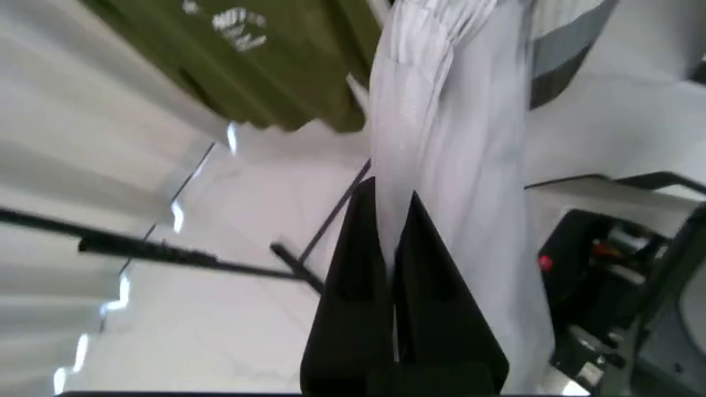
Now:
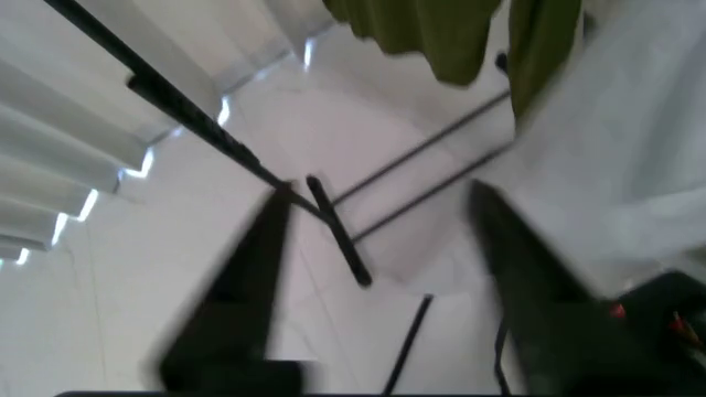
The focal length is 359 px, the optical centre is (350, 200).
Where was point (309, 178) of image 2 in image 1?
[273, 246]
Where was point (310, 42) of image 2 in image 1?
[231, 128]
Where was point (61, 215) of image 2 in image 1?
[58, 371]
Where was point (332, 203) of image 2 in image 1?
[300, 260]
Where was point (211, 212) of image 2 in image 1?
[198, 311]
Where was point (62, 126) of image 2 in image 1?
[31, 291]
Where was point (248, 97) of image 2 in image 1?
[194, 195]
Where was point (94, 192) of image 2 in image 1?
[83, 337]
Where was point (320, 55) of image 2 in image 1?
[243, 137]
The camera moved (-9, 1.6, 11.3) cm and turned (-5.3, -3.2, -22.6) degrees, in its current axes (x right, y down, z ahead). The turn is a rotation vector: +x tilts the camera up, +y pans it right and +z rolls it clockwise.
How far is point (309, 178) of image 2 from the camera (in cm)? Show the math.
Same point in image 1: (273, 246)
Lens distortion: small
With the camera's turn undone = (273, 246) rotated by (5.3, 3.2, 22.6) degrees = (288, 184)
Parallax in x = 288 - 309 = -21 px
Pixels from centre = 288 - 350 = -62 px
Depth = (focal length * move right - pixels from centre * move ahead) / parallax = (359 * (-9) - (-62) * 11.3) / (-21) = (-3231 - (-700.6)) / (-21) = -2530.4 / (-21) = 120.5 cm
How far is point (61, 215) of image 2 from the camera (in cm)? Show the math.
Same point in image 1: (58, 371)
Lens distortion: small
With the camera's turn undone = (58, 371) rotated by (5.3, 3.2, 22.6) degrees = (62, 215)
Parallax in x = 62 - 61 = 1 px, too small to triangulate
Depth by eye ≈ 149.6 cm
